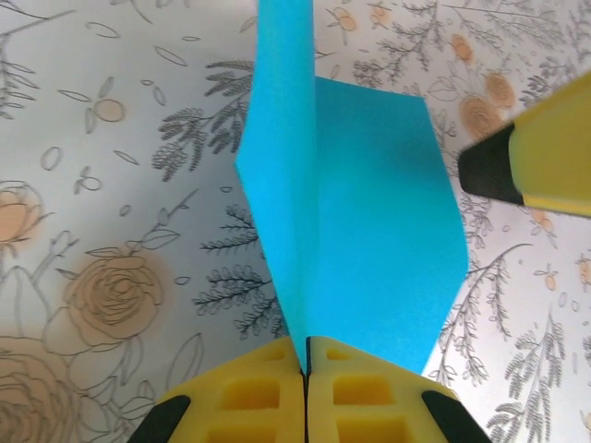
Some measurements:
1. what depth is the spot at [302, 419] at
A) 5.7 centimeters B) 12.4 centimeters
A)
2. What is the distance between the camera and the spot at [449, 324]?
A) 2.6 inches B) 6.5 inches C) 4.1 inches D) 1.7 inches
B)
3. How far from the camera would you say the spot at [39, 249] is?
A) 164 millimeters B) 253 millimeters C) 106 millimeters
C)
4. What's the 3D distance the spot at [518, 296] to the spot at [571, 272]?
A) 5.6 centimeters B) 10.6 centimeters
A)
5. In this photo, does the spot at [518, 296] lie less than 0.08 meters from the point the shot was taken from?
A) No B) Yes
A)
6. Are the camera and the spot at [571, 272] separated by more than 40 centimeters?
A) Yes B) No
B)
